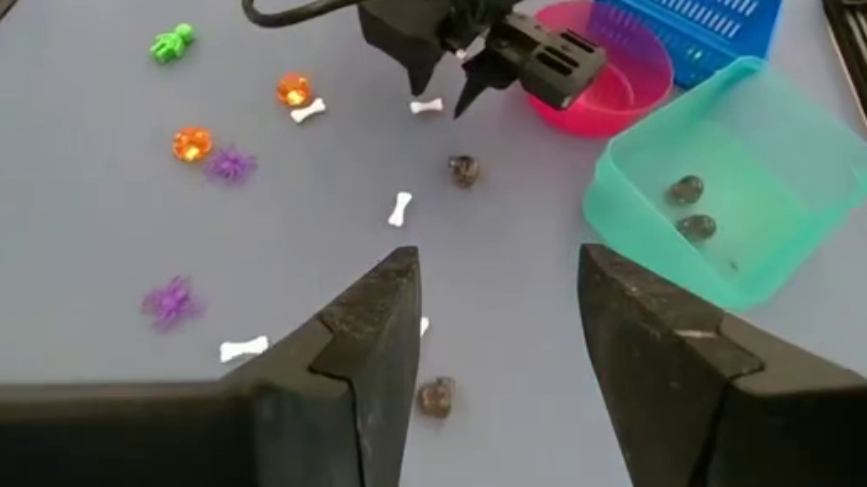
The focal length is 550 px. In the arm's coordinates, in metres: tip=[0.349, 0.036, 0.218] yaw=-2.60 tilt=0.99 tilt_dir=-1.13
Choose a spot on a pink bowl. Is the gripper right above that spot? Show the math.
Pink bowl: at (627, 89)
Spot straight below the gripper: (398, 459)
Gap right in the image: about 0.176 m
Gap up in the image: about 0.284 m
Image right, in the arm's axes = (cos(yaw), sin(yaw)) = (cos(-2.60), sin(-2.60)) = (-0.857, -0.516)
Image up, in the arm's axes = (-sin(yaw), cos(yaw)) = (0.516, -0.857)
Move = gap right * image right + gap up * image up = 0.176 * (-0.857, -0.516) + 0.284 * (0.516, -0.857) = (-0.004, -0.334) m
New position = tip + move = (0.349, 0.036) + (-0.004, -0.334) = (0.345, -0.298) m
Length of the move = sqrt((-0.004)^2 + (-0.334)^2) = 0.334 m
Lined up (within 0.02 m)? 0.334 >= 0.02, so no
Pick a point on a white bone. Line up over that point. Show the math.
White bone: at (318, 106)
Spot straight below the gripper: (398, 459)
Gap right in the image: about -0.072 m
Gap up in the image: about 0.225 m
Image right, in the arm's axes = (cos(yaw), sin(yaw)) = (cos(-2.60), sin(-2.60)) = (-0.857, -0.516)
Image up, in the arm's axes = (-sin(yaw), cos(yaw)) = (0.516, -0.857)
Move = gap right * image right + gap up * image up = -0.072 * (-0.857, -0.516) + 0.225 * (0.516, -0.857) = (0.178, -0.156) m
New position = tip + move = (0.349, 0.036) + (0.178, -0.156) = (0.527, -0.120) m
Length of the move = sqrt(0.178^2 + (-0.156)^2) = 0.237 m
Lined up before moving (within 0.02 m)? 0.237 >= 0.02, so no
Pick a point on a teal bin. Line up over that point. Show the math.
Teal bin: at (788, 170)
Spot straight below the gripper: (398, 459)
Gap right in the image: about 0.296 m
Gap up in the image: about 0.212 m
Image right, in the arm's axes = (cos(yaw), sin(yaw)) = (cos(-2.60), sin(-2.60)) = (-0.857, -0.516)
Image up, in the arm's axes = (-sin(yaw), cos(yaw)) = (0.516, -0.857)
Move = gap right * image right + gap up * image up = 0.296 * (-0.857, -0.516) + 0.212 * (0.516, -0.857) = (-0.144, -0.334) m
New position = tip + move = (0.349, 0.036) + (-0.144, -0.334) = (0.205, -0.298) m
Length of the move = sqrt((-0.144)^2 + (-0.334)^2) = 0.364 m
Lined up before moving (within 0.02 m)? 0.364 >= 0.02, so no
